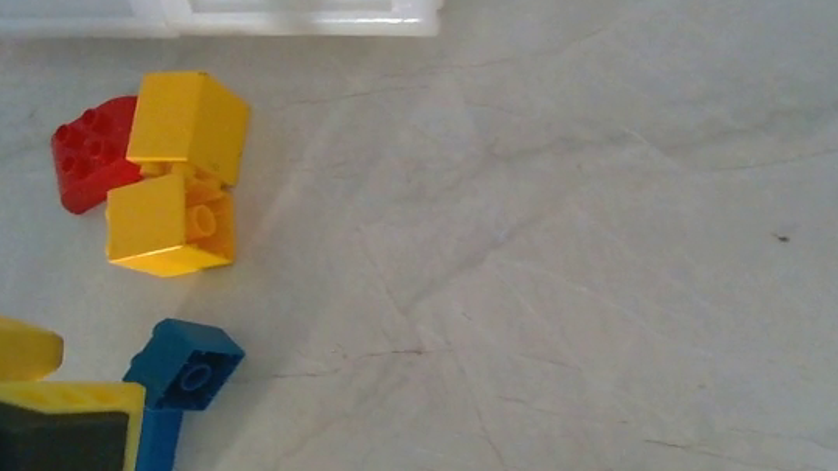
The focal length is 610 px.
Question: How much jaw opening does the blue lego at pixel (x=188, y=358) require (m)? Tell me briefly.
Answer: Looks like 0.036 m.

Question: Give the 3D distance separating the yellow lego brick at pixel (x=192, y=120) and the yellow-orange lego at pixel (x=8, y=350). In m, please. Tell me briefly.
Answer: Roughly 0.109 m.

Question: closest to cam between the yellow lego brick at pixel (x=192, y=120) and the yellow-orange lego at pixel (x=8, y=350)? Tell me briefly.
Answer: Looks like the yellow-orange lego.

